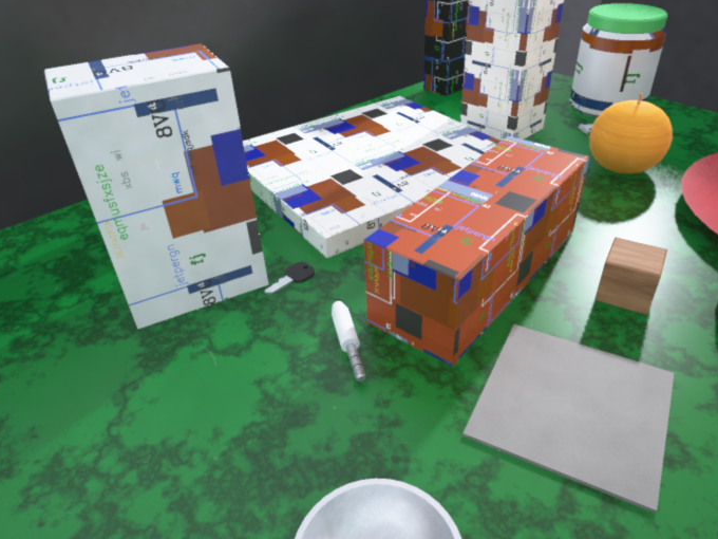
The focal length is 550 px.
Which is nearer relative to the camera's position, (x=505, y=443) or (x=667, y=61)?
(x=505, y=443)

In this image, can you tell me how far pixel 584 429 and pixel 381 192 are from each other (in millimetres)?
265

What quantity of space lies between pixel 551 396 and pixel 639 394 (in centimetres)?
5.1

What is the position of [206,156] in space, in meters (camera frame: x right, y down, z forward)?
(-0.097, -0.071, 0.350)

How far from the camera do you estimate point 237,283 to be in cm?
41.2

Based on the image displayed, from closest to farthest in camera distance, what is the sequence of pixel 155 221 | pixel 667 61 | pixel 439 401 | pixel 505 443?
pixel 505 443 → pixel 439 401 → pixel 155 221 → pixel 667 61

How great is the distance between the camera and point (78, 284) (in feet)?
1.44

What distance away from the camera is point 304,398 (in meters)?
0.34

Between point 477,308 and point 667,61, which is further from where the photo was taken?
point 667,61

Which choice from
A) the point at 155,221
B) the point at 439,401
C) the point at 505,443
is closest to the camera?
the point at 505,443

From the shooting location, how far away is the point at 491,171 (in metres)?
0.41

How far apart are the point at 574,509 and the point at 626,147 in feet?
1.17

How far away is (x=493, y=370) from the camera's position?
34.5 centimetres

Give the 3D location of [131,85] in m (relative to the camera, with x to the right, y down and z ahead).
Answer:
(-0.127, -0.103, 0.309)

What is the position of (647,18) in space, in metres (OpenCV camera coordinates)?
(0.310, -0.269, 0.587)

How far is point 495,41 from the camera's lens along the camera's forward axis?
1.847ft

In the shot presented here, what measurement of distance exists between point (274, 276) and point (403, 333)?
0.410 feet

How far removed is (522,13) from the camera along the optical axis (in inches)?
20.82

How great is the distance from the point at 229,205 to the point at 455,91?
0.47 meters

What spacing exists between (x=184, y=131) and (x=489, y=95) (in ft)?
1.23

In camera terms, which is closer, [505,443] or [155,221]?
[505,443]

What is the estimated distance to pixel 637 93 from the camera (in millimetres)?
630

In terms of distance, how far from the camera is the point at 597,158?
53.8 cm
